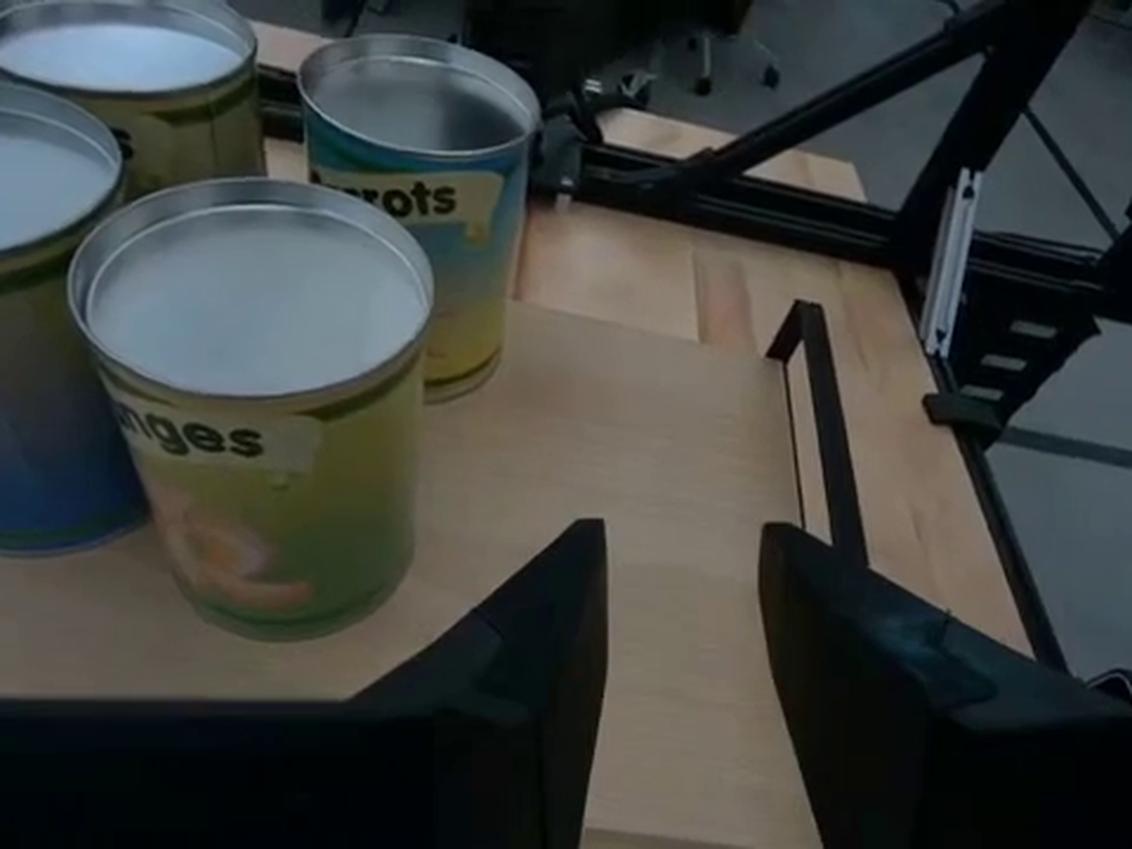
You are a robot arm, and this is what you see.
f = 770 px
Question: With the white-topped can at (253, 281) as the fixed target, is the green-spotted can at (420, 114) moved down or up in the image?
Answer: Down.

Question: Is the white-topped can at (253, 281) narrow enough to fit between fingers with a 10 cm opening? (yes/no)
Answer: Yes.

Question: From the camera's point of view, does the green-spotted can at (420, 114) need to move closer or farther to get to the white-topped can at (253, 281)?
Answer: Closer.

